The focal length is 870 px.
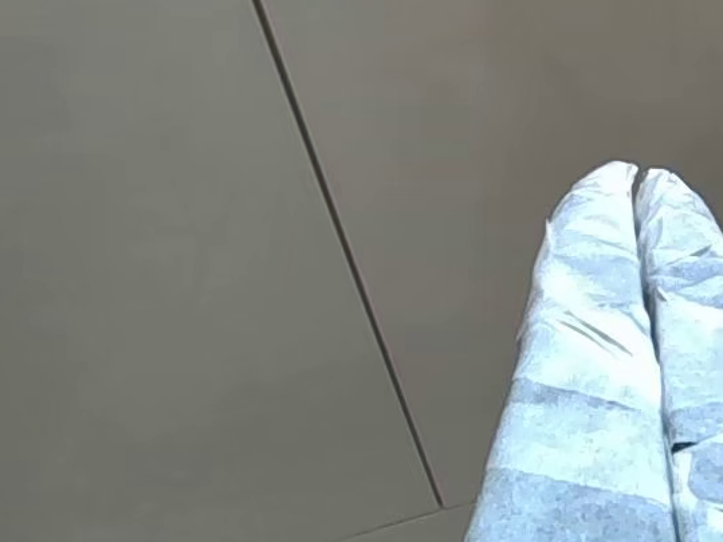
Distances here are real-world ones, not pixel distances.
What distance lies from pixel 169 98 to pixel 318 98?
9.3 centimetres

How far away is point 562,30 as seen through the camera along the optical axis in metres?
0.585

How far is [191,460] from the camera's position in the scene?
2.940 feet

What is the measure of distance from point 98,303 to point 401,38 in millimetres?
320

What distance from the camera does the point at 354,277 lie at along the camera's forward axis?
737mm

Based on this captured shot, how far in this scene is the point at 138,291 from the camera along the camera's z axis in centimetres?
72.3

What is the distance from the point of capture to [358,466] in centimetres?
95.7

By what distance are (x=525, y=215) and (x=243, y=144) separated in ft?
0.752

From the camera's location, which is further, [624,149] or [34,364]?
[34,364]

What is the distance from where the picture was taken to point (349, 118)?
0.622m

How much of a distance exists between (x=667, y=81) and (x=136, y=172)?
0.386 meters

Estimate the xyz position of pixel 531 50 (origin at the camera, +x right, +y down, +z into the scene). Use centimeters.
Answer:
(11.9, -15.5, 59.6)

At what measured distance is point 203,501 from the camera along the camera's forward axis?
3.126 ft

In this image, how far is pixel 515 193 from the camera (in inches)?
27.19

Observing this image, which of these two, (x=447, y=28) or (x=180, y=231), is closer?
(x=447, y=28)

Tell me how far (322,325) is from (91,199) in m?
0.216

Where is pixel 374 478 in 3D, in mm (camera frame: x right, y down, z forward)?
(20, 226, 982)

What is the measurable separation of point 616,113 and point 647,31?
0.235ft

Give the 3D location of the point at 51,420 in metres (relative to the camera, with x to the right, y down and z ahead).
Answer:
(-0.255, 0.127, 0.822)

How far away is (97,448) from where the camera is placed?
86.1 cm
